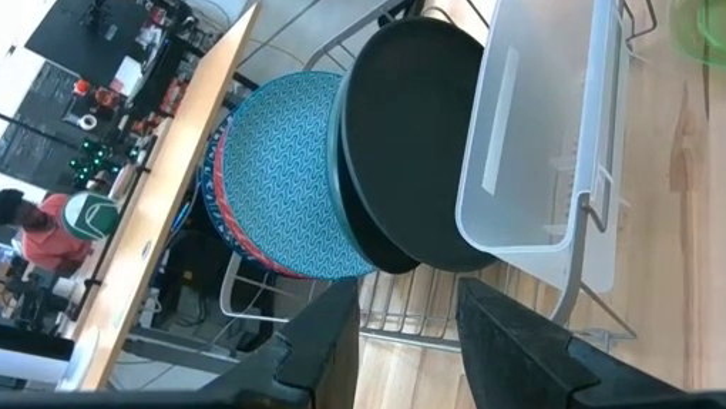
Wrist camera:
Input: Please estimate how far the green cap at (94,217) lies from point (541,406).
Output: Approximately 8.1 ft.
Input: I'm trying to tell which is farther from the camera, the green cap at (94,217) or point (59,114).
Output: Point (59,114).
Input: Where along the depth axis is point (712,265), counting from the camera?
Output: Approximately 0.9 ft.
